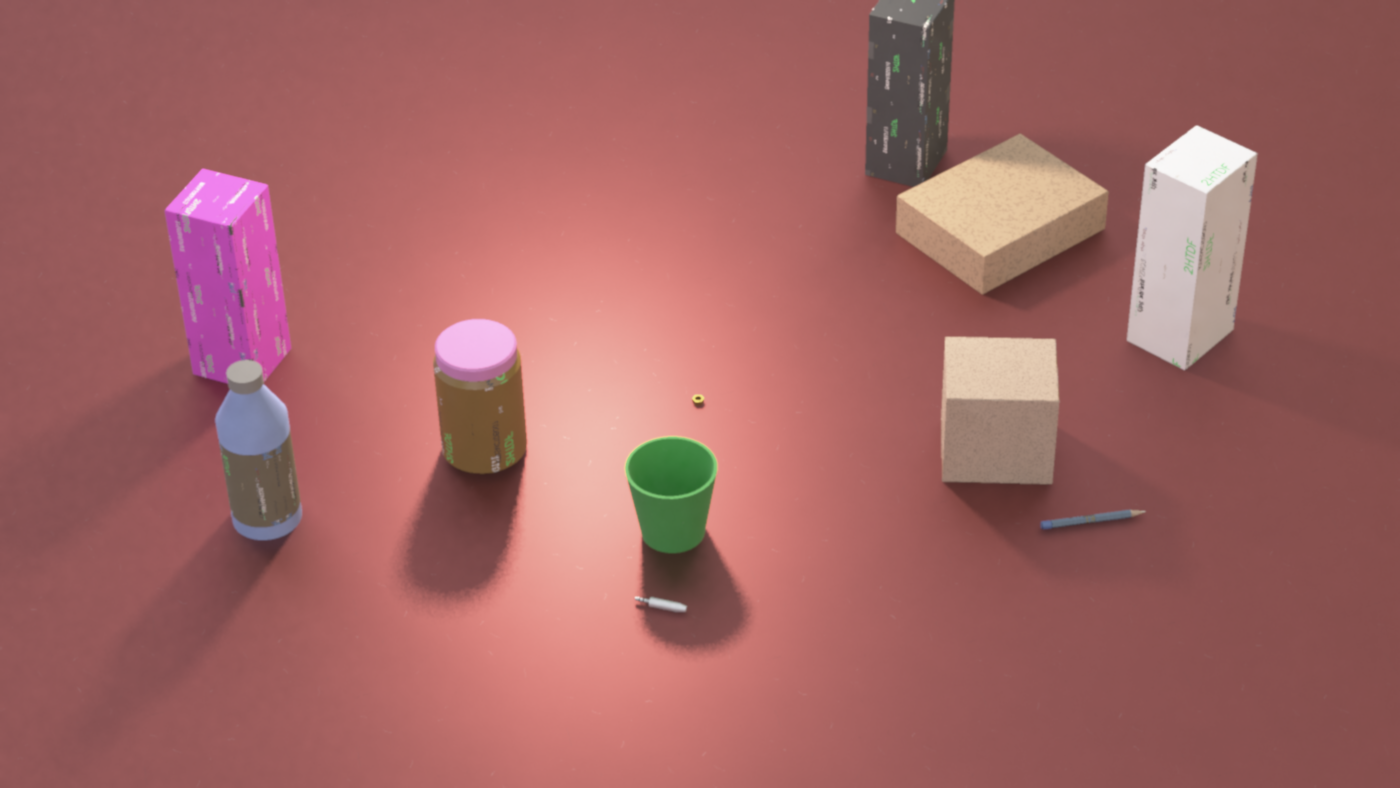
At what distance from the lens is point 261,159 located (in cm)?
293.5

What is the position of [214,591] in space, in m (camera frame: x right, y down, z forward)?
(-0.419, 0.171, 2.457)

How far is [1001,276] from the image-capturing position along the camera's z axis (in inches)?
108.34

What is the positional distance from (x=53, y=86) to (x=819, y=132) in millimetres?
822

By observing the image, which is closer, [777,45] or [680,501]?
[680,501]

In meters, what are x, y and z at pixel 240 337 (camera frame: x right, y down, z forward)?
(-0.423, -0.052, 2.618)

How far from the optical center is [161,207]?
2.876 meters

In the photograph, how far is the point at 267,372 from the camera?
2668 mm

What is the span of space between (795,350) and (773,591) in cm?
32.3

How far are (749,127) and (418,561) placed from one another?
70.8 centimetres

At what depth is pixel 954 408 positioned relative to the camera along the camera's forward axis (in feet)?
8.168

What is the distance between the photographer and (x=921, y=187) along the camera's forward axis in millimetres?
2802

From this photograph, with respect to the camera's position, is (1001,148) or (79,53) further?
(79,53)

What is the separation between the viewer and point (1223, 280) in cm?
263.3

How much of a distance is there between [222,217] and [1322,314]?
103.9 cm

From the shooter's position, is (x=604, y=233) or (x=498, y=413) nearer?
(x=498, y=413)

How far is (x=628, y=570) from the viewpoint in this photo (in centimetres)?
246.8
